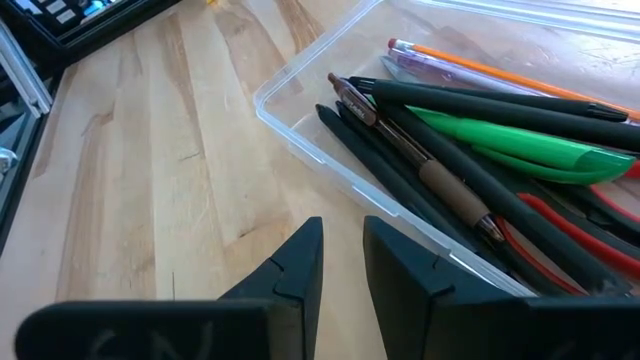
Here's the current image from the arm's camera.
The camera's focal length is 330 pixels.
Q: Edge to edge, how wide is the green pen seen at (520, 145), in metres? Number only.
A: 0.016
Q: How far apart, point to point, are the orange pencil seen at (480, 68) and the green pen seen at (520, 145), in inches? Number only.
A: 2.8
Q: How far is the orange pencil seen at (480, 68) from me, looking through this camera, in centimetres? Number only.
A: 18.1
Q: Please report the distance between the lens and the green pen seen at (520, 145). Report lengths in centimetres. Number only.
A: 13.0
